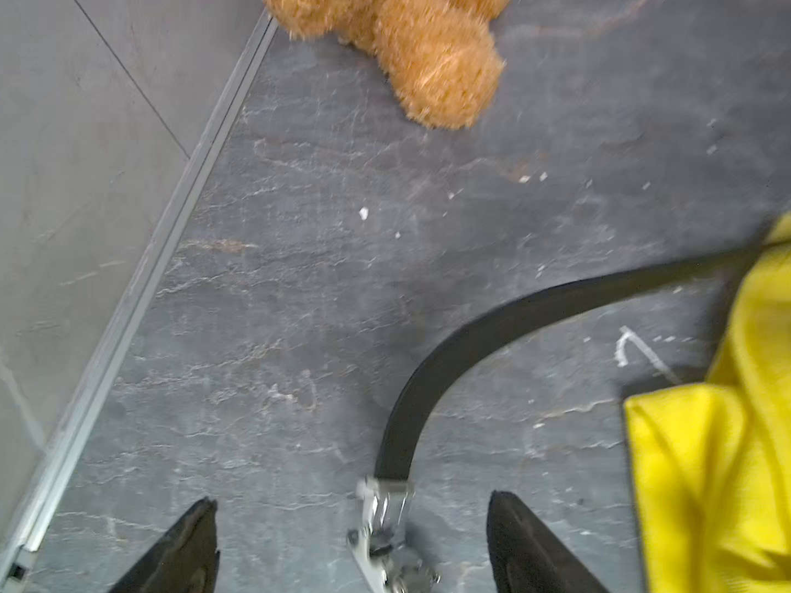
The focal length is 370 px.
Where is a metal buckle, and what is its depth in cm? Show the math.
Pixel: (400, 579)
Edge pixels: (366, 581), (425, 563)
Apparent size = sqrt((425 - 366)^2 + (581 - 563)^2) = 62 px
Actual size ≈ 3.6 cm
Depth = focal length * actual size / apparent size = 370 * 3.6 / 62 = 21.5 cm
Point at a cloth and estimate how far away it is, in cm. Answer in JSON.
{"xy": [756, 478], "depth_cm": 18.7}
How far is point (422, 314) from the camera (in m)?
0.27
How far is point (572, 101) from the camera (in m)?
0.31
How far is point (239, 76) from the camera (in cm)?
40.5
